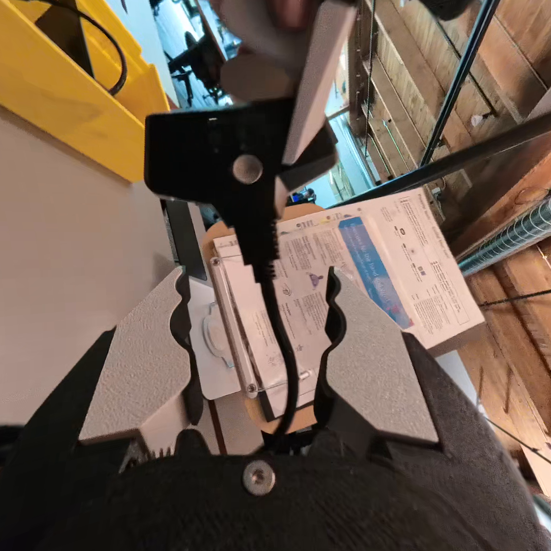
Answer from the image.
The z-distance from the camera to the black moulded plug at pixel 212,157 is 13.1 centimetres.
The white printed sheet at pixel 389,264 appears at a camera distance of 48.7 centimetres.
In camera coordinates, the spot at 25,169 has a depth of 27.9 centimetres.
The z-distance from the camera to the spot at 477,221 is 371.4 centimetres.
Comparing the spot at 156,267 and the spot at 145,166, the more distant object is the spot at 156,267.
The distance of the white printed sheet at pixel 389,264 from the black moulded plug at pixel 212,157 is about 42.4 centimetres.
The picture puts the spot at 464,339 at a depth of 49.1 centimetres.
